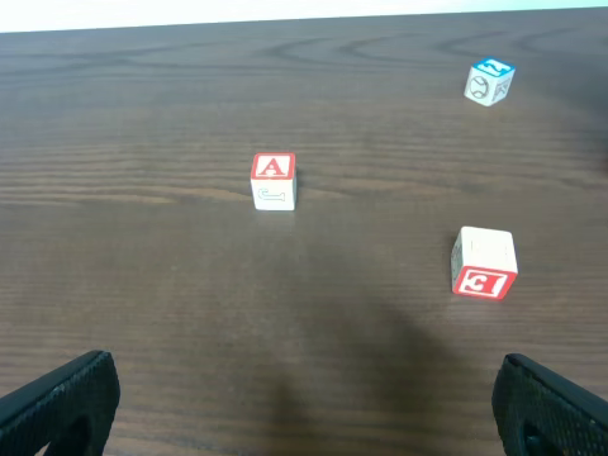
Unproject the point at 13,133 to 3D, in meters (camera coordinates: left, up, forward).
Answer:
(0.282, 0.091, 0.394)

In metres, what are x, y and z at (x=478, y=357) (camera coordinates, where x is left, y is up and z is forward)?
(-0.097, -0.072, 0.227)

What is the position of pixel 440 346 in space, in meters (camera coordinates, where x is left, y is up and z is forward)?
(-0.077, -0.067, 0.233)

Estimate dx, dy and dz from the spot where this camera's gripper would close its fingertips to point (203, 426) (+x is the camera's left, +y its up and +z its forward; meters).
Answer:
(0.050, -0.067, 0.113)

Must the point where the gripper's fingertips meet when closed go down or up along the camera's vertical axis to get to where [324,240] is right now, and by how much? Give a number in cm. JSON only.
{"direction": "up", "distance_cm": 2.5}

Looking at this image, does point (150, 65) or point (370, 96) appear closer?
point (370, 96)

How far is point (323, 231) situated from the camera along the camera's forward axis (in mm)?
294

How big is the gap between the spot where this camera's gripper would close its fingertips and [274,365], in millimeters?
141

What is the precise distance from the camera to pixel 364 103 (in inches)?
15.96

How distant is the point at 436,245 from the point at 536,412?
0.688 feet

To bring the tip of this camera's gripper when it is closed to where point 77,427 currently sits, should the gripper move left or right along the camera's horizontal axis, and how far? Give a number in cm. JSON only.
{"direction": "left", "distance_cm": 4.4}

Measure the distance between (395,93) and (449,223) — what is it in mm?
181

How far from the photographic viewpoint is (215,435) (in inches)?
8.07

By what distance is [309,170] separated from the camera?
339 millimetres

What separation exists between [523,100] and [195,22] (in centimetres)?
43.6

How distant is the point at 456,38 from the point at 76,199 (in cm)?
45.5

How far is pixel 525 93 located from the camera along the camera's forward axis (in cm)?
40.9

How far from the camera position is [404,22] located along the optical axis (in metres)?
0.54

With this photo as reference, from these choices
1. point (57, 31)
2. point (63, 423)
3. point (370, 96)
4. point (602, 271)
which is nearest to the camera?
point (63, 423)

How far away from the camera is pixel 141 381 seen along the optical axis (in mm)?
225

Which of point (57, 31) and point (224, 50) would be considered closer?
point (224, 50)

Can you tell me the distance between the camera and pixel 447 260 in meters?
0.27

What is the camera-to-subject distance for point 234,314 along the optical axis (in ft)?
0.82

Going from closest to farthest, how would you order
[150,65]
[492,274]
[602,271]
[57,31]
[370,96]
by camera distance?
1. [492,274]
2. [602,271]
3. [370,96]
4. [150,65]
5. [57,31]

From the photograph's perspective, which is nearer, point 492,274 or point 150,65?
point 492,274

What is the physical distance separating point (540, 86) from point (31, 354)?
48.9cm

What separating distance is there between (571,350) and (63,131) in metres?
0.45
